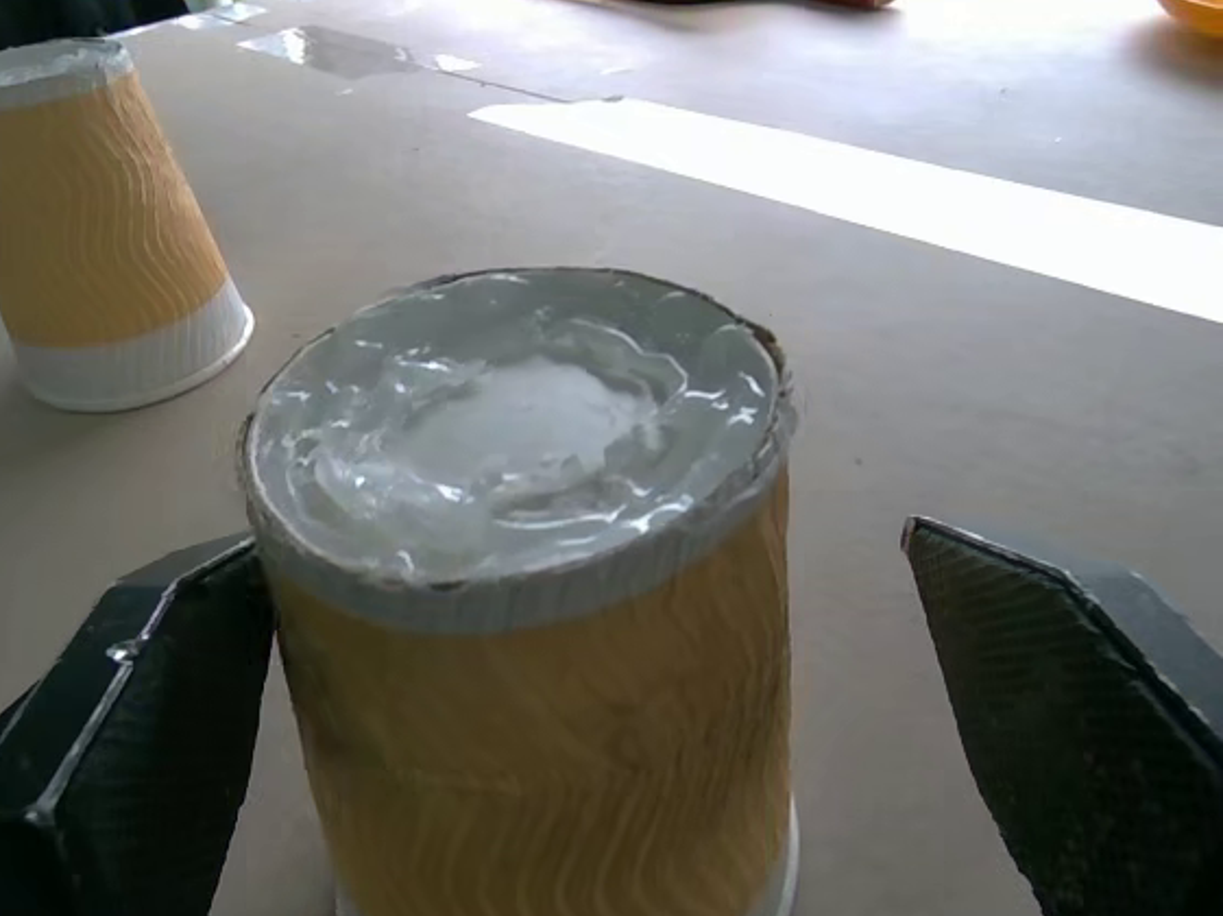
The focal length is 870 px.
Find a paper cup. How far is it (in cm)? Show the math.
Location: (120, 304)
Edges: (23, 48), (156, 399)
Size in the image = sqrt((156 - 23)^2 + (399 - 48)^2) = 375 px
Real size: about 9.8 cm
Depth = focal length * real size / size in the image = 870 * 9.8 / 375 = 22.7 cm
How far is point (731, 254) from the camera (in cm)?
27.0
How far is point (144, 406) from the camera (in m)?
0.243
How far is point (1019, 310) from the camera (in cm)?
22.8
